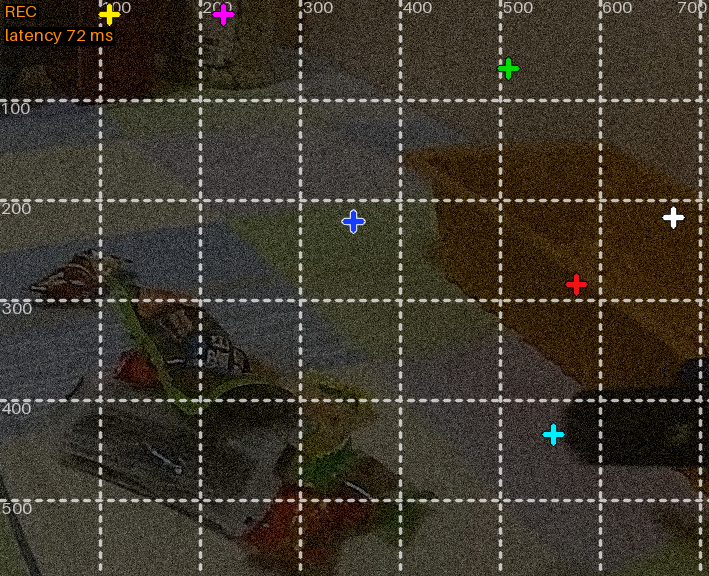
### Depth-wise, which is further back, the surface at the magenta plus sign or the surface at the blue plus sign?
the surface at the magenta plus sign

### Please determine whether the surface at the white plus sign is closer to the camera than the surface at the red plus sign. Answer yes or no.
no

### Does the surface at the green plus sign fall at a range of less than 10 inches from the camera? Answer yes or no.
no

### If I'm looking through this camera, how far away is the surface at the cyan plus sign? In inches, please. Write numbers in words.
thirteen inches

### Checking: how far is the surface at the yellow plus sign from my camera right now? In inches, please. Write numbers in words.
twenty-two inches

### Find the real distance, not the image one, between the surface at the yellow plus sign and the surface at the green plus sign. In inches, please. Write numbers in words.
thirteen inches

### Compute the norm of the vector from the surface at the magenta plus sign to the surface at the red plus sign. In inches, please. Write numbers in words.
seventeen inches

